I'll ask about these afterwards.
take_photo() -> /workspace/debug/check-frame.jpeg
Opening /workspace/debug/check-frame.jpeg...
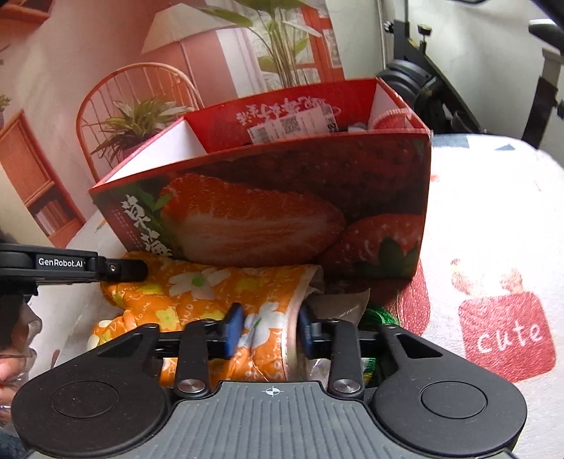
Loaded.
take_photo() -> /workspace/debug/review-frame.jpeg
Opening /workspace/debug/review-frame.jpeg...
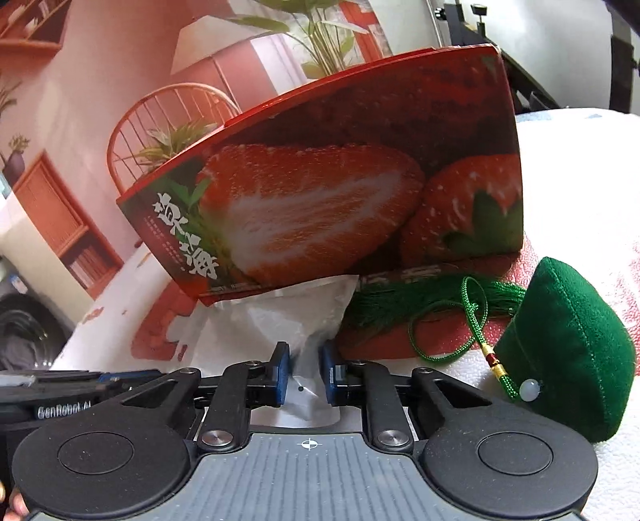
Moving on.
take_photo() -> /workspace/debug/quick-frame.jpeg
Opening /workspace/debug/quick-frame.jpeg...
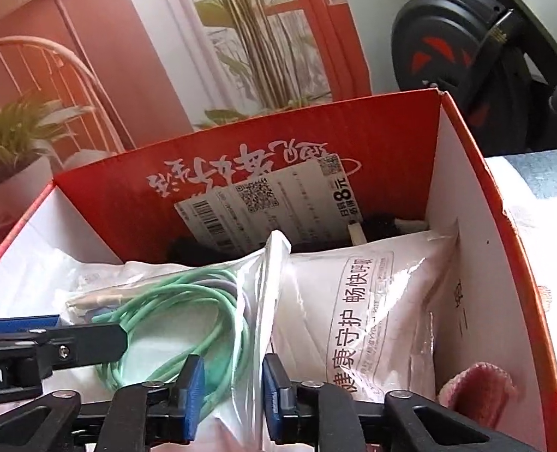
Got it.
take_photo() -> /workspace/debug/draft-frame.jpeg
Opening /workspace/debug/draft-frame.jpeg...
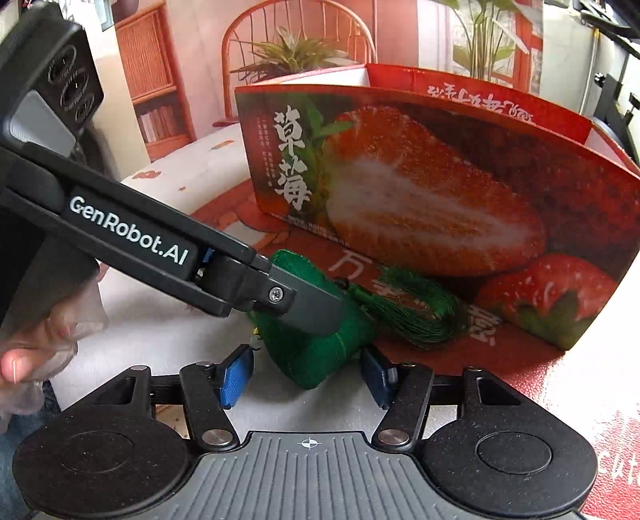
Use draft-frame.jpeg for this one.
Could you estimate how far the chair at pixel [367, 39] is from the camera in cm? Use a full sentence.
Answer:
Seen from the camera, the chair at pixel [367, 39] lies at a depth of 56.1 centimetres.
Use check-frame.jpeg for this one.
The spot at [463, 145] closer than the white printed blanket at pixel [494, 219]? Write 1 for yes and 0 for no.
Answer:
0
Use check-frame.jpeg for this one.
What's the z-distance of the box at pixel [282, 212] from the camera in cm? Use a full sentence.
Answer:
The estimated depth of the box at pixel [282, 212] from the camera is 18.7 centimetres.
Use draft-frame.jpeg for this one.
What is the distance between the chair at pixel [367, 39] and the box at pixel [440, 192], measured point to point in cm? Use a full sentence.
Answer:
The distance from the chair at pixel [367, 39] to the box at pixel [440, 192] is 69.1 centimetres.
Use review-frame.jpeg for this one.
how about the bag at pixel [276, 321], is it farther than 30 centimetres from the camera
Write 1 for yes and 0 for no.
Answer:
0
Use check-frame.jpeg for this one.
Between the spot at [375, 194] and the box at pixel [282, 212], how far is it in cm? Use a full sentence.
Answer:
The box at pixel [282, 212] and the spot at [375, 194] are 6.6 centimetres apart.
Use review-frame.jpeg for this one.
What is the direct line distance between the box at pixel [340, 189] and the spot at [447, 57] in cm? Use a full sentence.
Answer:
As the crow flies, the box at pixel [340, 189] to the spot at [447, 57] is 9.8 centimetres.
